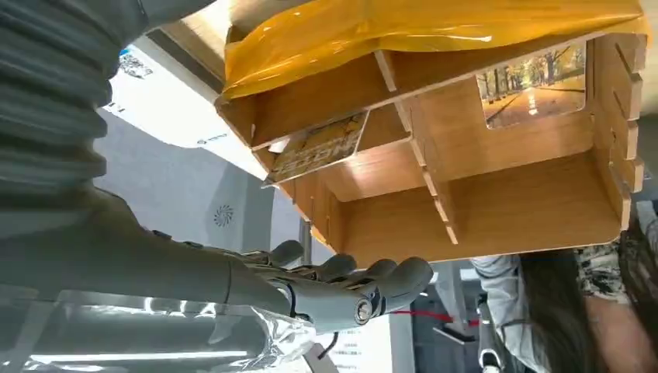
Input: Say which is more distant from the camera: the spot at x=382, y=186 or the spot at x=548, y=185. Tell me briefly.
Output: I think the spot at x=382, y=186.
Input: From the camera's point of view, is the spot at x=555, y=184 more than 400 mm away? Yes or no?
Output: no
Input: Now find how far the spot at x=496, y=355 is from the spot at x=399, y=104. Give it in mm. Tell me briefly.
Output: Around 1838 mm, point to point.
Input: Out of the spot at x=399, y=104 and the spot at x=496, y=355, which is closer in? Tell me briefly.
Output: The spot at x=399, y=104 is closest.
